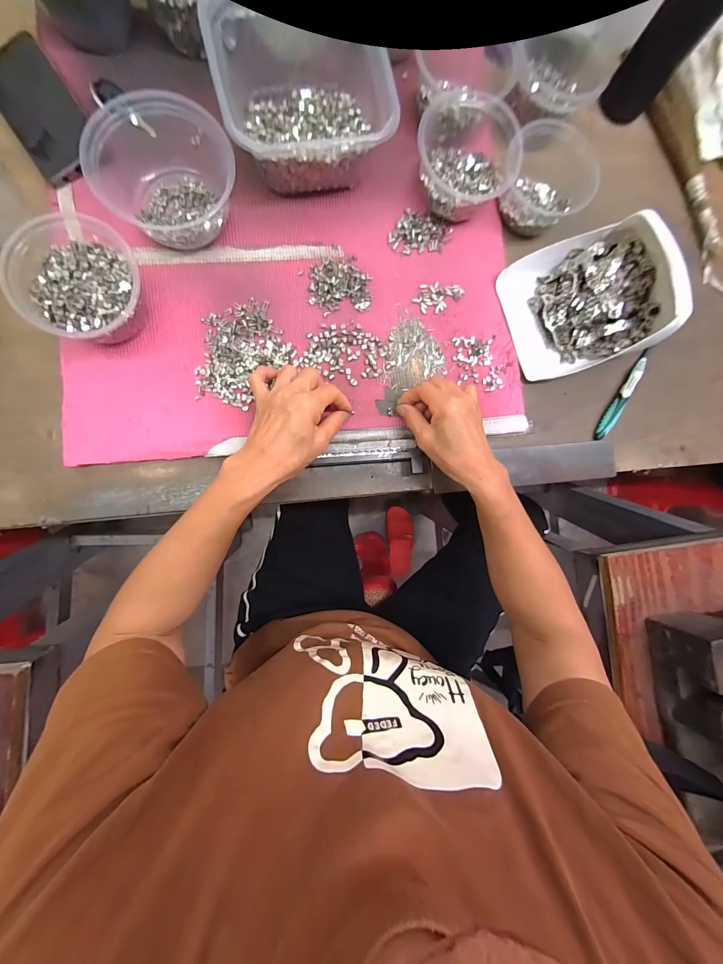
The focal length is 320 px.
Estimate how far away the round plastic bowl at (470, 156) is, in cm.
37.5
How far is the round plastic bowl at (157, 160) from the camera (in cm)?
33.4
